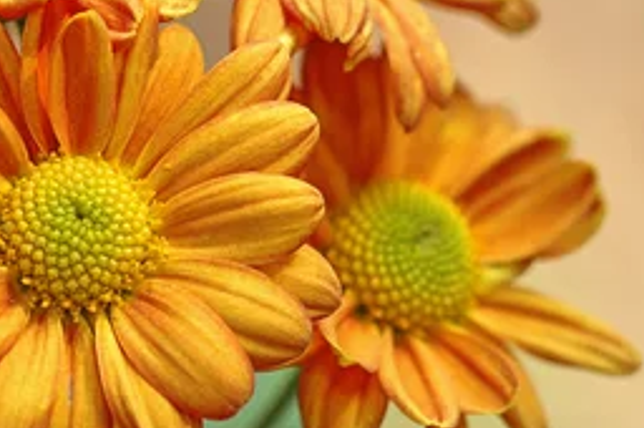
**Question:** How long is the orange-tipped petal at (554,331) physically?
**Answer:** close to 0.019 m

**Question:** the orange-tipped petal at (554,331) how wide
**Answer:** Around 0.006 m, I'd say.

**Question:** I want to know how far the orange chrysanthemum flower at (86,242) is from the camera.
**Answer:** That's 0.269 m.

